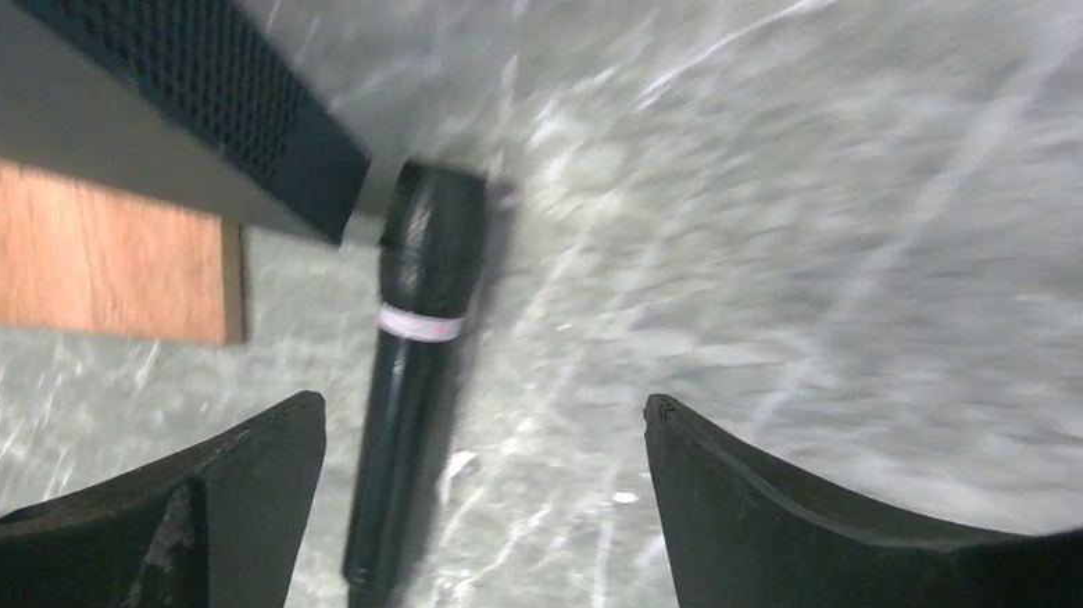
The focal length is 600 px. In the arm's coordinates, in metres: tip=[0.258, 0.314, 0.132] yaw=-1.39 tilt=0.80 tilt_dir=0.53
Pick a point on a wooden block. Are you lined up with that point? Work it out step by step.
Wooden block: at (63, 253)
Where the gripper would land if it went straight down: (586, 337)
Gap right in the picture ≈ -0.291 m
Gap up in the picture ≈ 0.037 m
Picture right, in the arm's axes = (cos(yaw), sin(yaw)) = (cos(-1.39), sin(-1.39)) = (0.180, -0.984)
Picture up, in the arm's axes = (-sin(yaw), cos(yaw)) = (0.984, 0.180)
Move = gap right × picture right + gap up × picture up = -0.291 × (0.180, -0.984) + 0.037 × (0.984, 0.180) = (-0.016, 0.293) m
Target = tip + move = (0.258, 0.314) + (-0.016, 0.293) = (0.242, 0.607) m
Length of the move = √((-0.016)² + 0.293²) = 0.293 m
Lined up (within 0.02 m)? 0.293 ≥ 0.02, so no
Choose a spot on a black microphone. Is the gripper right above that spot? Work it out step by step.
Black microphone: at (435, 228)
Where the gripper would land if it went straight down: (586, 337)
Gap right in the picture ≈ -0.053 m
Gap up in the picture ≈ 0.046 m
Picture right, in the arm's axes = (cos(yaw), sin(yaw)) = (cos(-1.39), sin(-1.39)) = (0.180, -0.984)
Picture up, in the arm's axes = (-sin(yaw), cos(yaw)) = (0.984, 0.180)
Move = gap right × picture right + gap up × picture up = -0.053 × (0.180, -0.984) + 0.046 × (0.984, 0.180) = (0.036, 0.060) m
Target = tip + move = (0.258, 0.314) + (0.036, 0.060) = (0.294, 0.374) m
Length of the move = √(0.036² + 0.060²) = 0.070 m
Lined up (within 0.02 m)? 0.070 ≥ 0.02, so no
